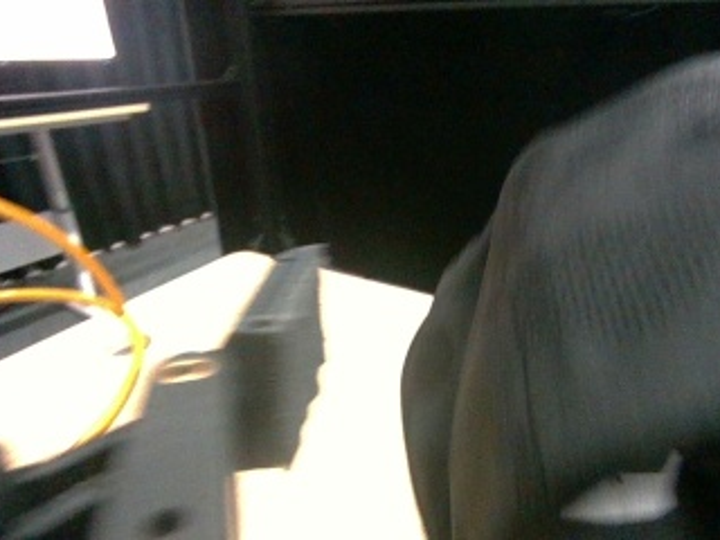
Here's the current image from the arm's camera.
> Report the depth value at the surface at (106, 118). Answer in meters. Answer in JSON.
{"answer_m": 1.31}
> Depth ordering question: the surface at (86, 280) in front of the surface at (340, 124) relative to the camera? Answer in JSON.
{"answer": false}
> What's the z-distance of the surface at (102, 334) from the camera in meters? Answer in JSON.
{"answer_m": 0.55}
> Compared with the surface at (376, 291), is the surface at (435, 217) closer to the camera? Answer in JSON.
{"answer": false}
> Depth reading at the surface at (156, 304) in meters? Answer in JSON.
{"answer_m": 0.61}
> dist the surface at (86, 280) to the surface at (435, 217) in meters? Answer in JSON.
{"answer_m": 1.29}
